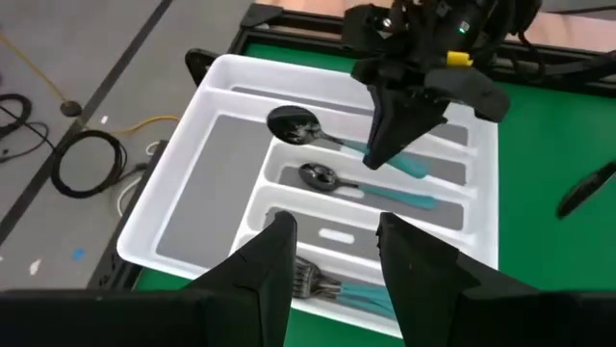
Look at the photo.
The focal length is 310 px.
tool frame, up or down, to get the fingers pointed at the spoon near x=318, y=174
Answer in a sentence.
In the gripper frame, pointing straight at the spoon near x=318, y=174 requires the gripper to move down.
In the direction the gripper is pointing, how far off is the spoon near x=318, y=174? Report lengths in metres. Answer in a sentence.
Along the tool axis, the spoon near x=318, y=174 sits beyond the tool tip by 0.271 m.
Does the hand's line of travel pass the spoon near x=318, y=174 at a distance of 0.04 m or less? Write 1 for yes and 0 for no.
0
